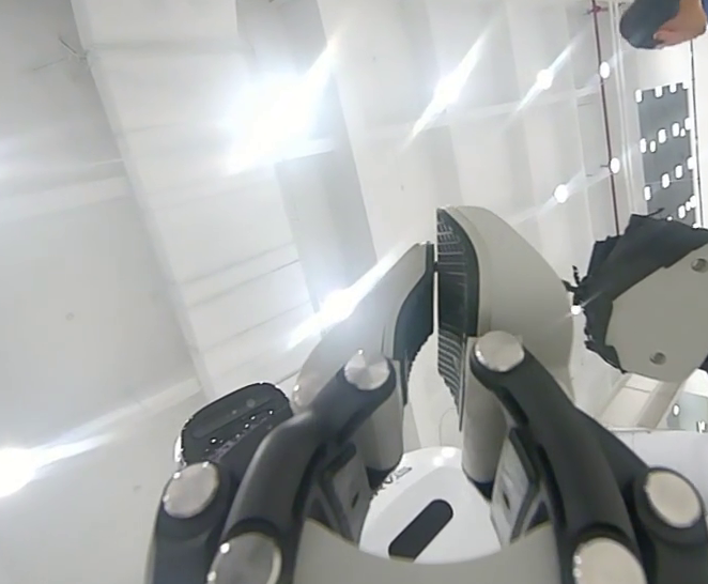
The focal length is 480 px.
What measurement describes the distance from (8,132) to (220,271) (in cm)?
119.6

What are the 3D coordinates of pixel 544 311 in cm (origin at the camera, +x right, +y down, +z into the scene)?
(4.4, 0.4, 10.5)

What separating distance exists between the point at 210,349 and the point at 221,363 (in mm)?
130

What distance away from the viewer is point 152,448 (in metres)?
3.20

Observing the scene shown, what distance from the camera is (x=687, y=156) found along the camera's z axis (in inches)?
220.69

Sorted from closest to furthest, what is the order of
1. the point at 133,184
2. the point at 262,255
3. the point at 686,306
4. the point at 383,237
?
1. the point at 686,306
2. the point at 133,184
3. the point at 262,255
4. the point at 383,237

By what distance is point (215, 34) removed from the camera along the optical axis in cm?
280.4

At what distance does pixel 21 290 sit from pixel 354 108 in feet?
7.38

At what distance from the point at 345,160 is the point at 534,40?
3.02 metres

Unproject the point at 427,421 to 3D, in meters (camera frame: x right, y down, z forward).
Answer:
(0.713, 1.161, 4.483)

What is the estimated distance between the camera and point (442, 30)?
3.90 m

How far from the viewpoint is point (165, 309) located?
3.11 meters

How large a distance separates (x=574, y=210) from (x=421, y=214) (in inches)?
101.60

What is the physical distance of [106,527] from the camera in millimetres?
3141

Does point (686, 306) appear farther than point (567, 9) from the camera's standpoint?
No

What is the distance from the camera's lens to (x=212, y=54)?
279.4cm

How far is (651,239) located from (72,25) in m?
3.17

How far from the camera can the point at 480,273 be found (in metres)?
0.11

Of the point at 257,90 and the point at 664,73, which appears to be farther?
the point at 664,73

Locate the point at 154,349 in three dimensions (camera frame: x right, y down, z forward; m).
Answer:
(-1.134, 0.305, 3.095)

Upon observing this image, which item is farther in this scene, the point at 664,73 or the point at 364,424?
the point at 664,73

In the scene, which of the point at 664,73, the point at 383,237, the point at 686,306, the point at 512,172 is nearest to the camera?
the point at 686,306

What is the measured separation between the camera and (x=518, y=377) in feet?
0.30
